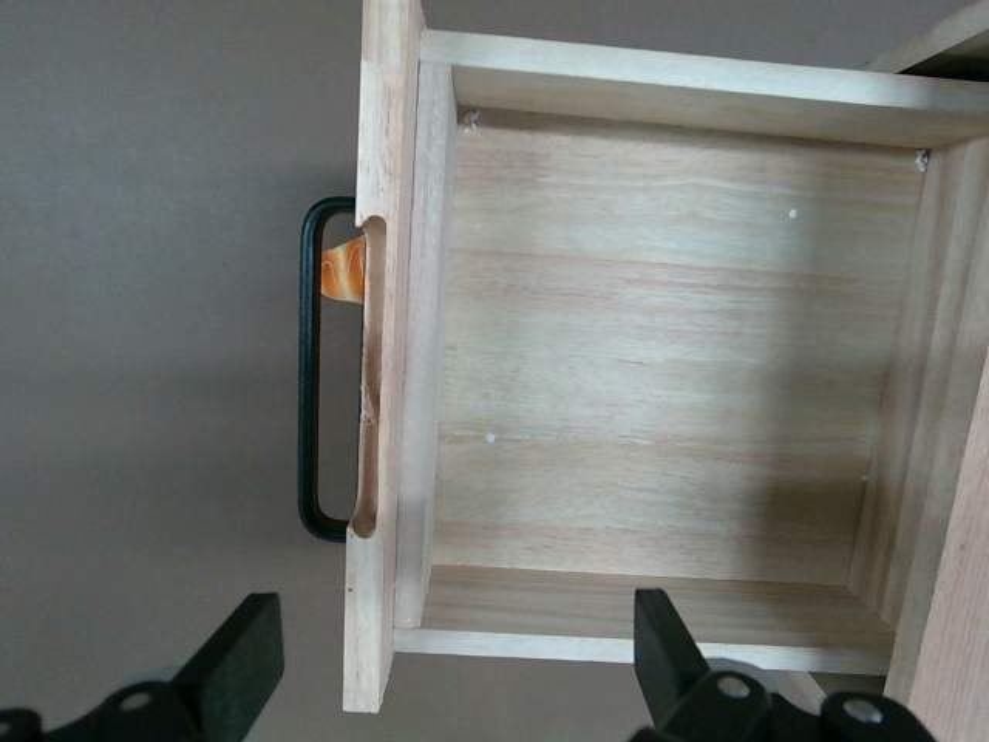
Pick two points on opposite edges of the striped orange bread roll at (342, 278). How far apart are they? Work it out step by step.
True span ≈ 4.7 cm
Edges: (342, 245), (342, 300)
Apparent span = 300 − 245 = 55 px
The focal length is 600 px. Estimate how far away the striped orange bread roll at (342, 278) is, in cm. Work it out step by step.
Distance from the camera = focal length × true span / apparent span = 600 × 4.7 / 55 = 51.3 cm
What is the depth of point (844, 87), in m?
0.254
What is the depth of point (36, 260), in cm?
52.7
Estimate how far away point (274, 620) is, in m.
0.144
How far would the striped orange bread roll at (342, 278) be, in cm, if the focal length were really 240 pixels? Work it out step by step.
Distance from the camera = focal length × true span / apparent span = 240 × 4.7 / 55 = 20.5 cm
